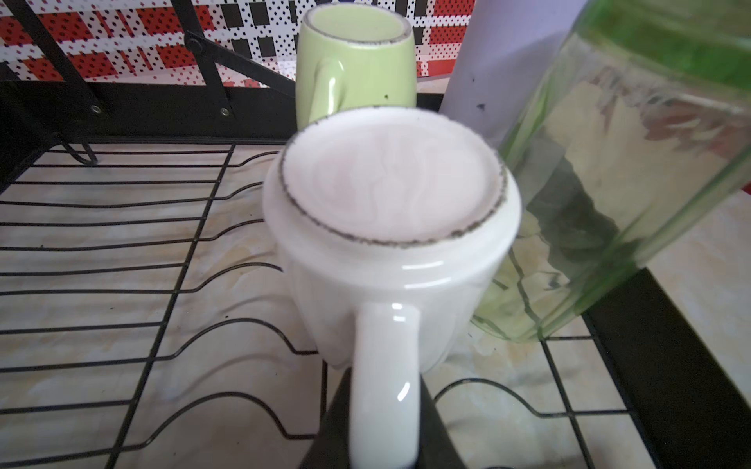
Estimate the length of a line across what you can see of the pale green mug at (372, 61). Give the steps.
Actual size ≈ 6.2 cm
Opposite edges: (296, 68), (415, 58)
Size in pixels = √((415 - 296)² + (68 - 58)²) = 119 px
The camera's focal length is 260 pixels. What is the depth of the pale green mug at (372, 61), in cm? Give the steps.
Distance = focal length · actual size / size in pixels = 260 · 6.2 / 119 = 13.5 cm
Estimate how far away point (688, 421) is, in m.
0.120
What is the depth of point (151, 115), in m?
0.218
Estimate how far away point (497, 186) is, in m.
0.071
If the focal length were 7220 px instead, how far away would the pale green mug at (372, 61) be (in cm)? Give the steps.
Distance = focal length · actual size / size in pixels = 7220 · 6.2 / 119 = 376.2 cm
